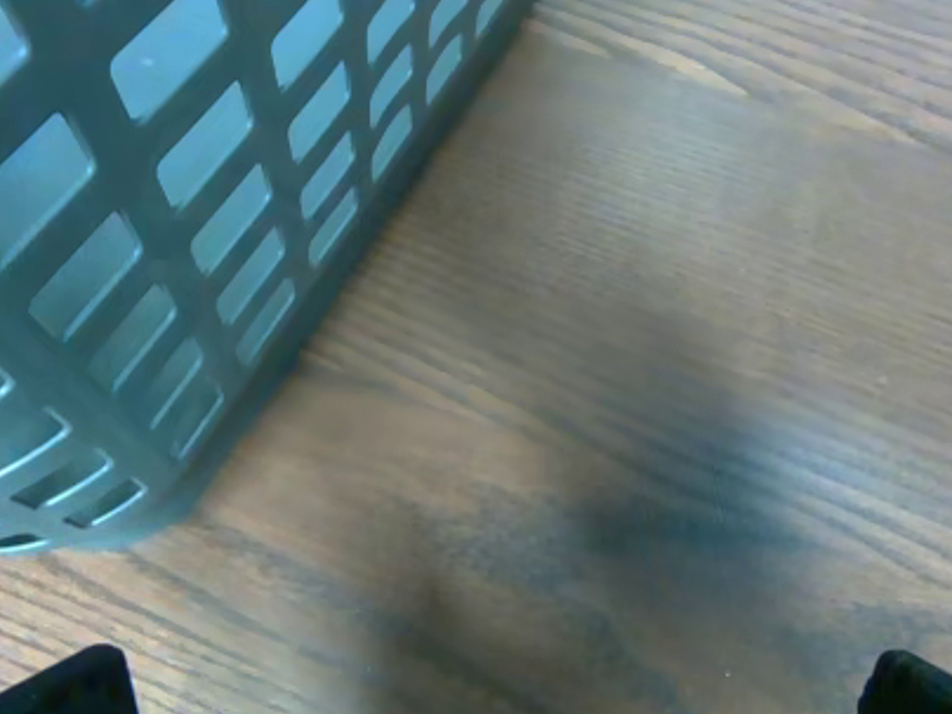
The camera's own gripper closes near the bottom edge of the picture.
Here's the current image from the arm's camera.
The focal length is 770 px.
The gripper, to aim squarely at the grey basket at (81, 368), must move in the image up.
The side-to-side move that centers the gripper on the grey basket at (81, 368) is three inches to the left.
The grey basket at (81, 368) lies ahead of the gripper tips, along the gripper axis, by two inches.
